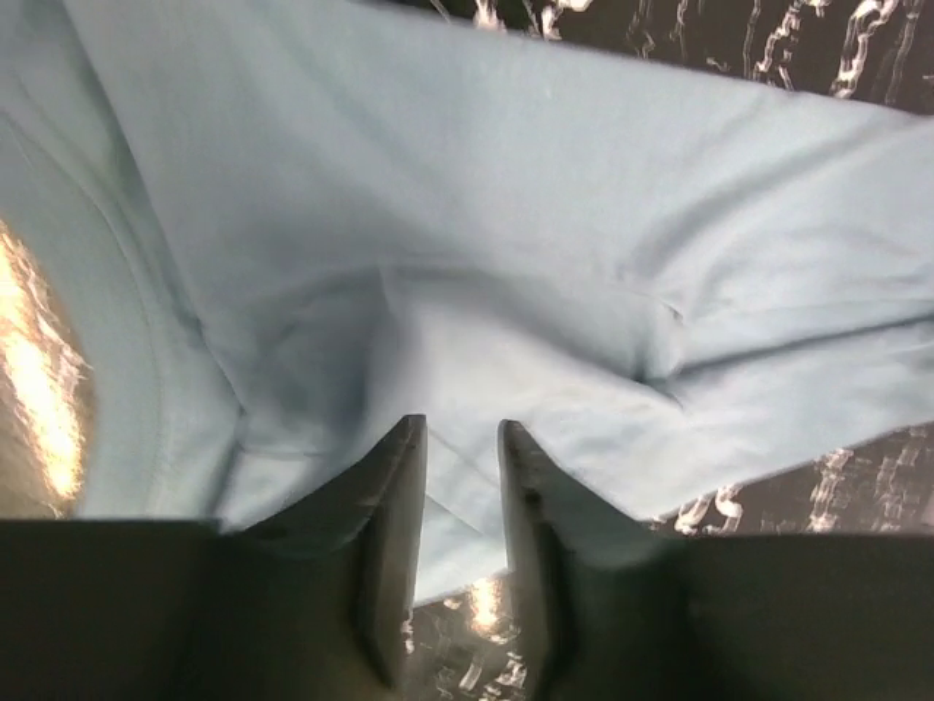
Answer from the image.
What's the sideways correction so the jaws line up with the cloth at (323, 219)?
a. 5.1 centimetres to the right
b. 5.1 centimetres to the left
b.

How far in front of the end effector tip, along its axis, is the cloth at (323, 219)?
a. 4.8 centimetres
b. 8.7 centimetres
b.

